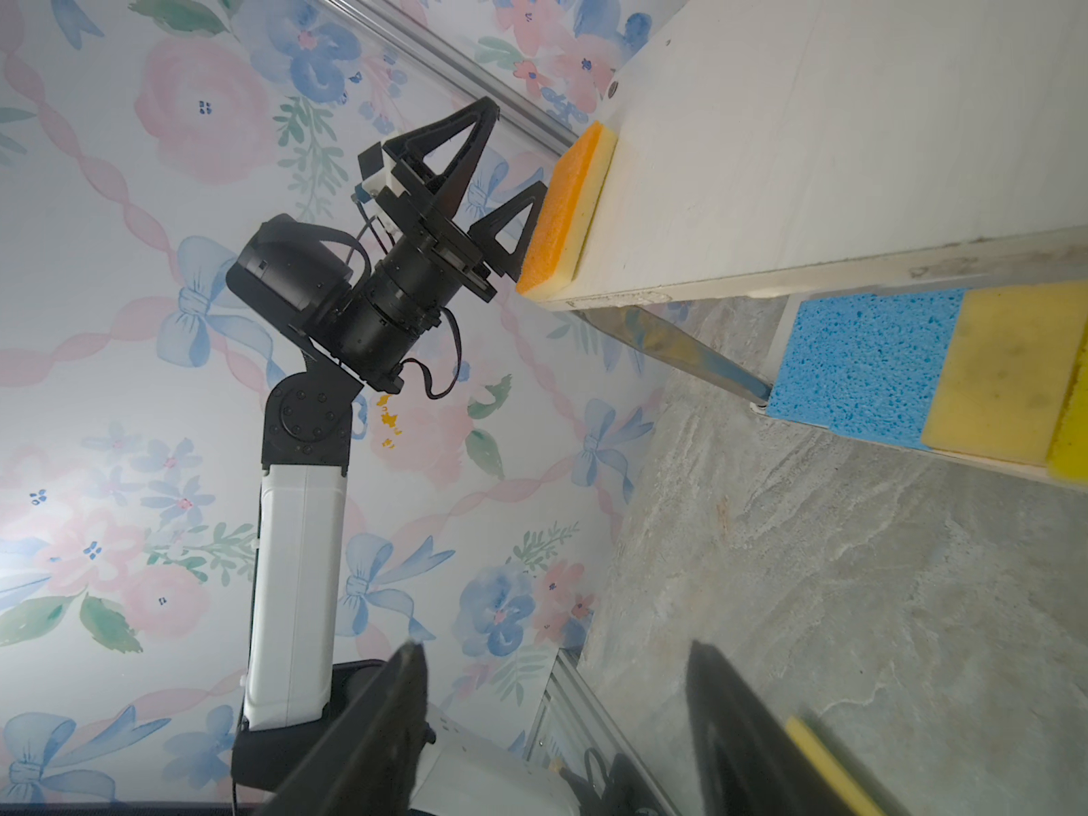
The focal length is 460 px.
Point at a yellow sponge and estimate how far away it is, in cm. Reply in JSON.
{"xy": [1013, 349], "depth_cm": 31.0}
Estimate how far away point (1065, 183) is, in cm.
9.9
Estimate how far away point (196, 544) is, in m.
0.565
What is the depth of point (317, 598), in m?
0.344
